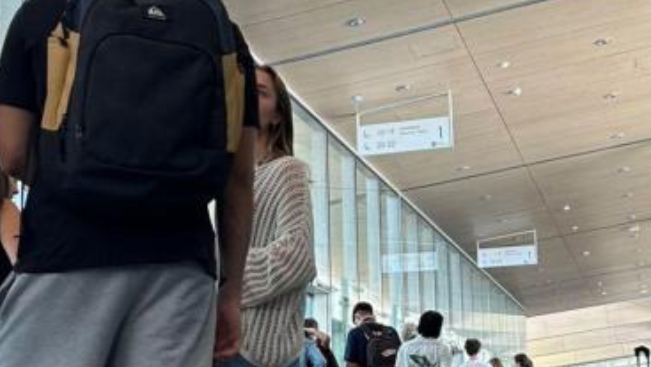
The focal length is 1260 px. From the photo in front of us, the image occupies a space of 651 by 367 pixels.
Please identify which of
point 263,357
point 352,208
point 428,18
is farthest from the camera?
point 352,208

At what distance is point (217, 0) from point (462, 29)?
11.4 m

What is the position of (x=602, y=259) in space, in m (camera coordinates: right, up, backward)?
(7.12, -1.97, -32.77)

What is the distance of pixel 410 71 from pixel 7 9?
21.6 ft

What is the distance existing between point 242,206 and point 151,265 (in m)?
0.27

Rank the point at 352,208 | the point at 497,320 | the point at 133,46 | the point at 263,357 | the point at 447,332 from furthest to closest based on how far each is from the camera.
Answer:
the point at 497,320
the point at 447,332
the point at 352,208
the point at 263,357
the point at 133,46

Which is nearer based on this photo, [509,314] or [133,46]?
[133,46]

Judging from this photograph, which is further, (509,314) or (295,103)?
(509,314)

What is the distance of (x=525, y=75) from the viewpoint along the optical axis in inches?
609

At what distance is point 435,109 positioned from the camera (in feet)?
50.9

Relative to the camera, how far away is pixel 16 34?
6.51 ft

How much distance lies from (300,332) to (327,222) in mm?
13997

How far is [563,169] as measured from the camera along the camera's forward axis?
839 inches

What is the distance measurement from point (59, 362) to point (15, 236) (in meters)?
1.88

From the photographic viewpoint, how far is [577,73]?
52.5 feet

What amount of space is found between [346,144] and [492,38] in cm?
412

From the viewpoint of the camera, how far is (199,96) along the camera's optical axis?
1.90 meters

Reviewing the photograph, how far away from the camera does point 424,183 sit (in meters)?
20.7

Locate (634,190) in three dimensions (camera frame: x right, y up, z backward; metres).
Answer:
(6.01, -0.14, -24.83)

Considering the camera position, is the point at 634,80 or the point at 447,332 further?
the point at 447,332

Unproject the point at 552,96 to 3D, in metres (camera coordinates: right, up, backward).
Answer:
(2.99, 1.15, -16.76)

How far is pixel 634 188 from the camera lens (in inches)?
970

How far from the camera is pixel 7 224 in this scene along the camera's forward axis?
12.2 ft
